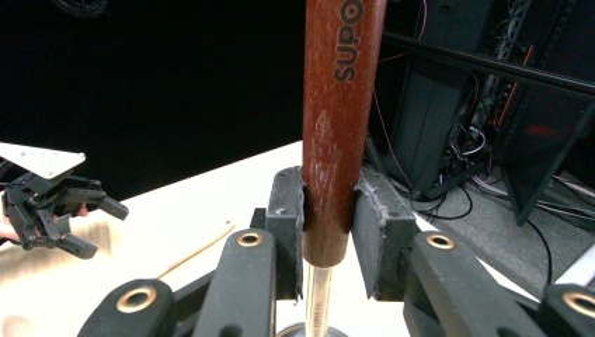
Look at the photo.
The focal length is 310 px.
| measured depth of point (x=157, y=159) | 1173 mm. |
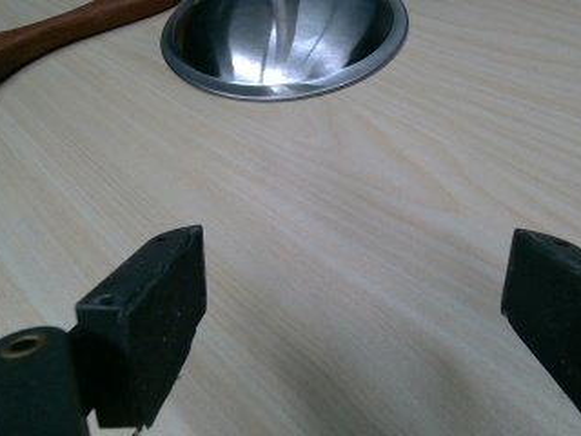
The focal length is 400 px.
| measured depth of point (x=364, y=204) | 158 mm. |
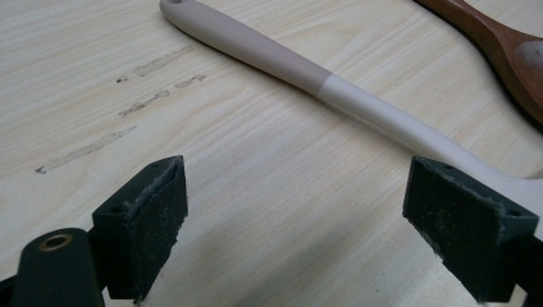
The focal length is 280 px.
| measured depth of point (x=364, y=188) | 136 mm. |
